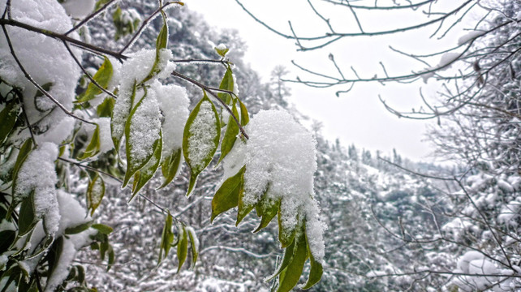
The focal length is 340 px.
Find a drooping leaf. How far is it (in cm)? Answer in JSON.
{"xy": [200, 138], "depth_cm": 29.6}
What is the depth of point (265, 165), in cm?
29.6
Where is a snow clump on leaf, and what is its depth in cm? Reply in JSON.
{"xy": [284, 172], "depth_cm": 29.7}
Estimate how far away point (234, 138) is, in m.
0.338
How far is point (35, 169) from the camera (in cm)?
39.8
